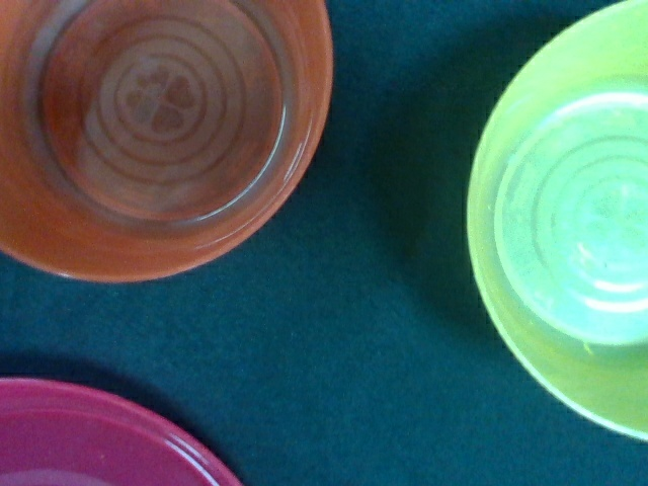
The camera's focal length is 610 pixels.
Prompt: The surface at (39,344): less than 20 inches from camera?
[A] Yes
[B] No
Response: [A] Yes

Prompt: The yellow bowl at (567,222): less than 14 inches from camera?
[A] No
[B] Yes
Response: [B] Yes

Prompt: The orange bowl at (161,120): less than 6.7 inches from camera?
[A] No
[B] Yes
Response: [A] No

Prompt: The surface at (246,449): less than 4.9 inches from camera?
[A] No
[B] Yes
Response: [A] No

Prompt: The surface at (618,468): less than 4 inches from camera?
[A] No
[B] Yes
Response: [A] No

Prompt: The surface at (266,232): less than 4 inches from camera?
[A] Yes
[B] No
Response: [B] No

